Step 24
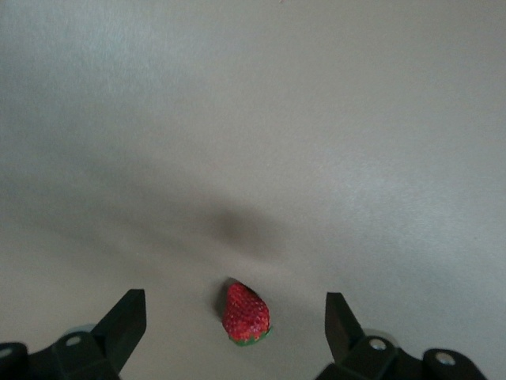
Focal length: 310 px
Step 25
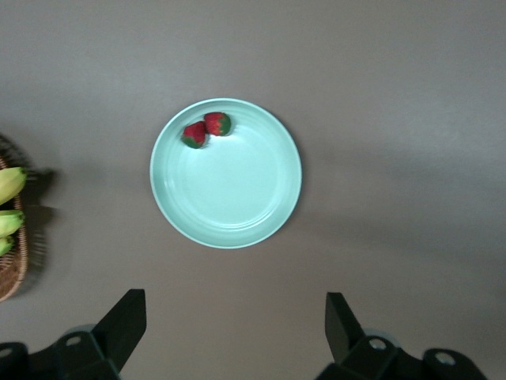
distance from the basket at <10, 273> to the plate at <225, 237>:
343 mm
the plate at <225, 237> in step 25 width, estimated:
200 mm
